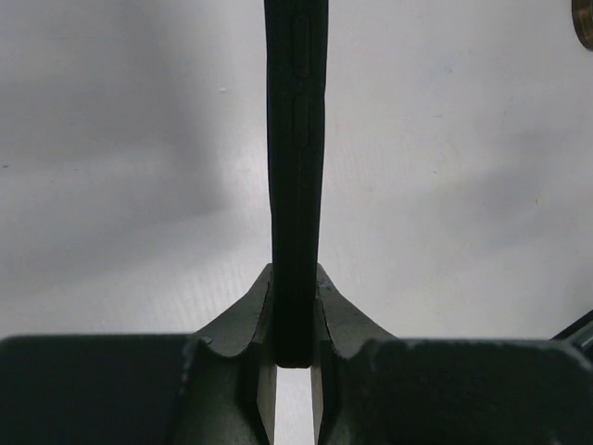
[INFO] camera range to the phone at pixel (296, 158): 8.0 centimeters
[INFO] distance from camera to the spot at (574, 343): 43.2 centimeters
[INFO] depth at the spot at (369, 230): 26.3 centimeters
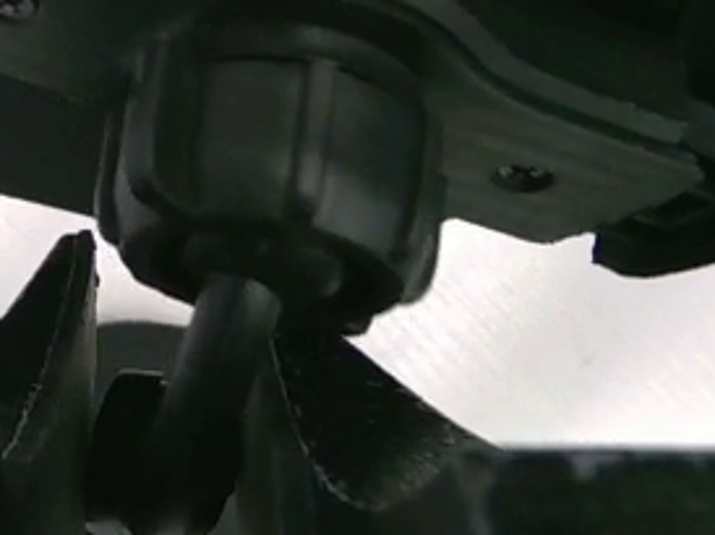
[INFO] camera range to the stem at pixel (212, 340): 10.1 centimeters
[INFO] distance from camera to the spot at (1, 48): 10.4 centimeters
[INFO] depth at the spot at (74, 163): 14.0 centimeters
